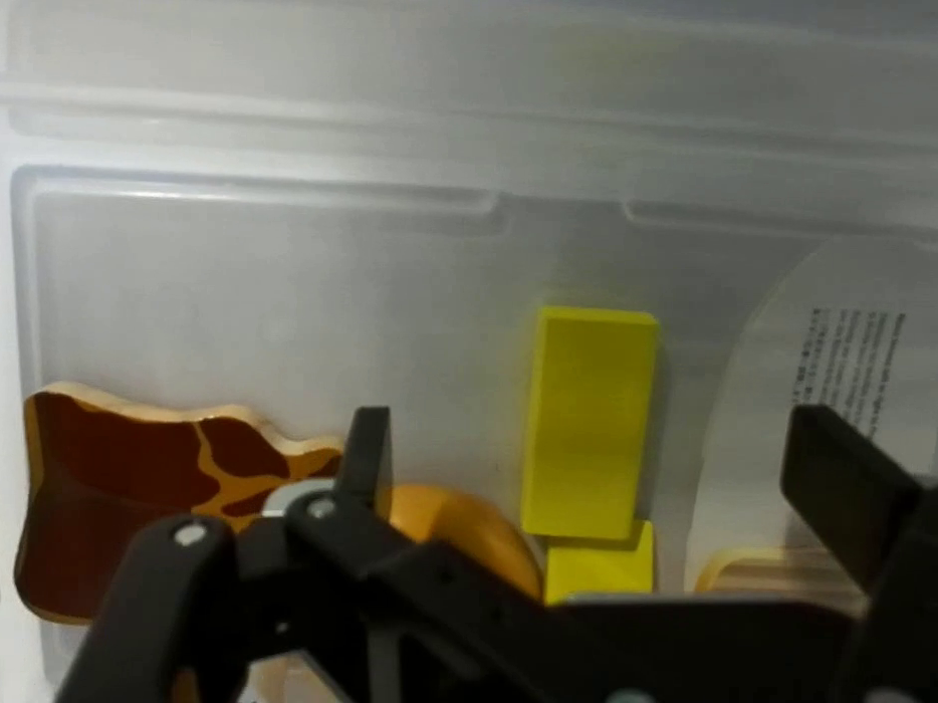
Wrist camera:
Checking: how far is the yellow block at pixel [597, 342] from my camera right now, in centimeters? 18.7 cm
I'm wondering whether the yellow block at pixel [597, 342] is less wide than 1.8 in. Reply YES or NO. YES
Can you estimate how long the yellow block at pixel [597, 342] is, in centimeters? 6.3 cm
